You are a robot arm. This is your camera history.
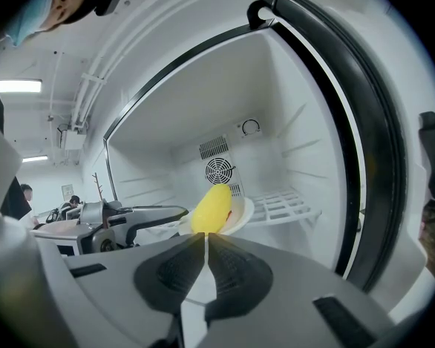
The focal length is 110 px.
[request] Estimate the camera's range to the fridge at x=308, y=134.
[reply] around 11.2 cm
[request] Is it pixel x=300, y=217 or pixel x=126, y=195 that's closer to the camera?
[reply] pixel x=300, y=217
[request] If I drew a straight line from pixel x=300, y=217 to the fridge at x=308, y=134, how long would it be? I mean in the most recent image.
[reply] around 10.3 cm
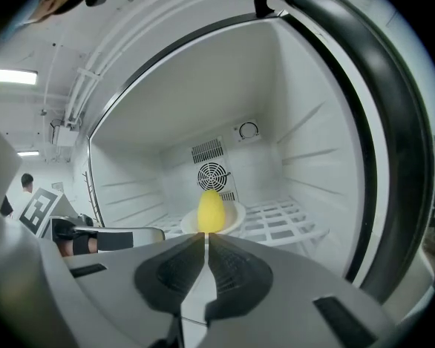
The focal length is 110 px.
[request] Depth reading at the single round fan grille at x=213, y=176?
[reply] around 29.2 cm
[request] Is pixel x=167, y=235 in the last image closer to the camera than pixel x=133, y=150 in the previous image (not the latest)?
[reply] yep
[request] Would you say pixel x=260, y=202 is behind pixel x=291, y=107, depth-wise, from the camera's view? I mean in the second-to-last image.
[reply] yep
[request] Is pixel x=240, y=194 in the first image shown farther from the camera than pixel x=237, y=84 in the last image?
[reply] yep
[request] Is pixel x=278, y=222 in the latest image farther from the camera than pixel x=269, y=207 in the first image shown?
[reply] nope
